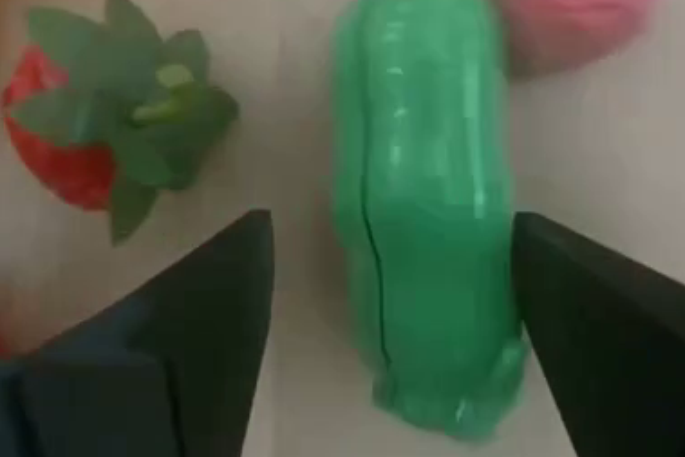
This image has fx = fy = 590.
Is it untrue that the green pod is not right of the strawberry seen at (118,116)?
Yes.
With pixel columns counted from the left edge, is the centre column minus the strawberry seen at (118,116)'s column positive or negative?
Positive.
